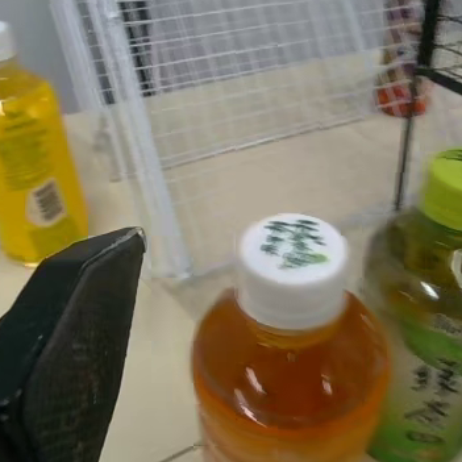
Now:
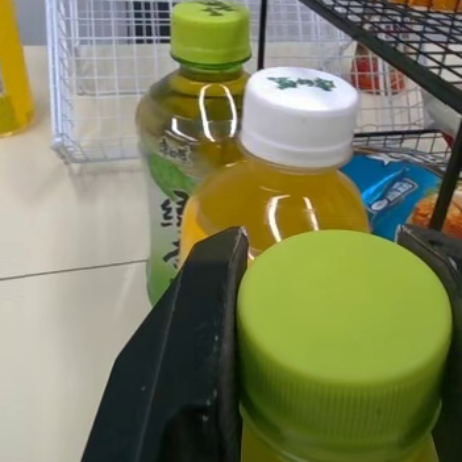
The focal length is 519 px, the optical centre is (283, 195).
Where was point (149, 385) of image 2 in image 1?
on the gripper
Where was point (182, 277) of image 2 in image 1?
on the gripper
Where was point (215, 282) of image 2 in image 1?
on the gripper
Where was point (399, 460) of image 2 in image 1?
on the gripper
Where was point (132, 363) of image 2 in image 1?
on the gripper
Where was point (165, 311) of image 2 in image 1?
on the gripper
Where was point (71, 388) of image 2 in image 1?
out of view
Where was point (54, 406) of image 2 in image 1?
out of view
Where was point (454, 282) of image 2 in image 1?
on the gripper
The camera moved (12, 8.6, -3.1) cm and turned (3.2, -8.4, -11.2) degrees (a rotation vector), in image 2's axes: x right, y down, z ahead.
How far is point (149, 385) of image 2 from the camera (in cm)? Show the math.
Same point in image 1: it moves with the camera, so can't triangulate
Depth ≈ 6.0 cm
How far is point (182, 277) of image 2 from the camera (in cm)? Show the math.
Same point in image 1: it moves with the camera, so can't triangulate
Depth ≈ 7.5 cm
